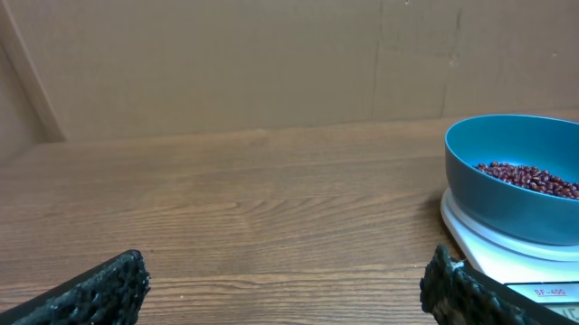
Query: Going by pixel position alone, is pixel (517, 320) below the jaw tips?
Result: Yes.
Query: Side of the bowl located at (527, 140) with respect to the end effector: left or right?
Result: Right.
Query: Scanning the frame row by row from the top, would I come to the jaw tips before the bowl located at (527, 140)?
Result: No.
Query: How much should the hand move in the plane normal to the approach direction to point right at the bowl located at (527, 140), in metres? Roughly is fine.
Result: 0.28 metres to the right; 0.05 metres down.
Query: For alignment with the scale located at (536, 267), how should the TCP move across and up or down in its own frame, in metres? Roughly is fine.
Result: 0.22 metres to the right; 0.13 metres down.
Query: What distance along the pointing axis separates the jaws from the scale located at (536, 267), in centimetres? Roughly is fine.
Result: 12 centimetres.
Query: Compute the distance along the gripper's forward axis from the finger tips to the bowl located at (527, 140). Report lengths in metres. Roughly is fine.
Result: 0.25 metres.
